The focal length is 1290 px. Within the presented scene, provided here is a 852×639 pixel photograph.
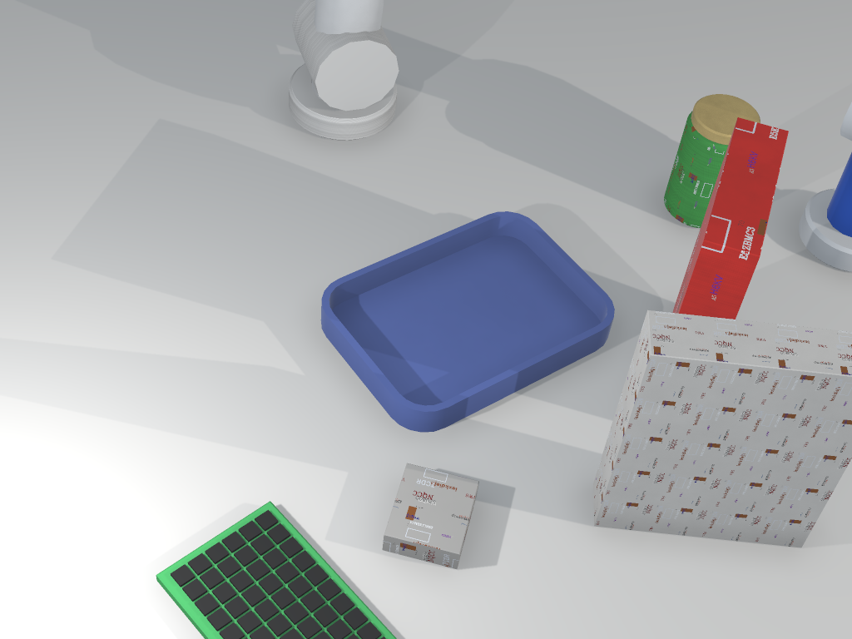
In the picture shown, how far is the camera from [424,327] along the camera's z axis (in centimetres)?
141.7

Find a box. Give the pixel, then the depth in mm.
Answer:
(430, 516), 1224 mm

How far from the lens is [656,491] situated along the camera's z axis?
121.4 centimetres

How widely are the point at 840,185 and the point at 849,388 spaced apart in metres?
0.492

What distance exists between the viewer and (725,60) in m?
1.799

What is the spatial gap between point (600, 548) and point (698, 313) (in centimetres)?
24.8

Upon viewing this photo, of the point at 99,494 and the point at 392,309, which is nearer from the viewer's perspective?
the point at 99,494

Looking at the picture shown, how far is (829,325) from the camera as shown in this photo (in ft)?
4.835

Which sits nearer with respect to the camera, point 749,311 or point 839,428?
point 839,428

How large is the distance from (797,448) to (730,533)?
14.7 cm

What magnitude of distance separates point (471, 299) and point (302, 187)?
265 millimetres

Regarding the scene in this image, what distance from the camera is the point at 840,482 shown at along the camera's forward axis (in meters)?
1.326

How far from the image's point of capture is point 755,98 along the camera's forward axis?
5.729 ft

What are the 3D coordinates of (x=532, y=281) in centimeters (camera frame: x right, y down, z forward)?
(12.2, -4.3, 147.7)

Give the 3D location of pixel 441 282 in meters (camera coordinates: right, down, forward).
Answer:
(0.018, -0.042, 1.465)

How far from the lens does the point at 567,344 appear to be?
1.376 metres

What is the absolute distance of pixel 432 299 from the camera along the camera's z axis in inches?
56.95

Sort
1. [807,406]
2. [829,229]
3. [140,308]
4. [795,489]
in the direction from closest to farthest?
[807,406] < [795,489] < [140,308] < [829,229]
